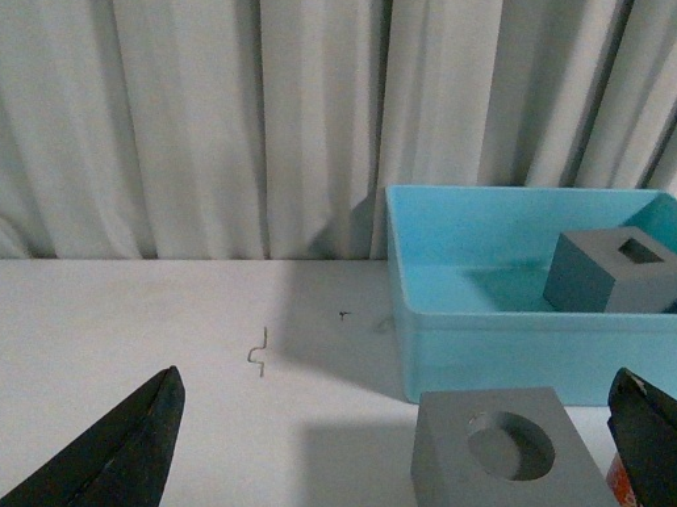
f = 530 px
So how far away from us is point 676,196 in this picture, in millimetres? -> 599 mm.
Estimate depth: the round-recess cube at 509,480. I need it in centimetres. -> 29.7 cm.
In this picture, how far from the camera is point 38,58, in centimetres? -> 49.3 cm.
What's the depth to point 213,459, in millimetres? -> 389 mm.
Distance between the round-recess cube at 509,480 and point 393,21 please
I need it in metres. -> 0.392 m.
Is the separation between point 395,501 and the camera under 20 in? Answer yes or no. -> Yes.
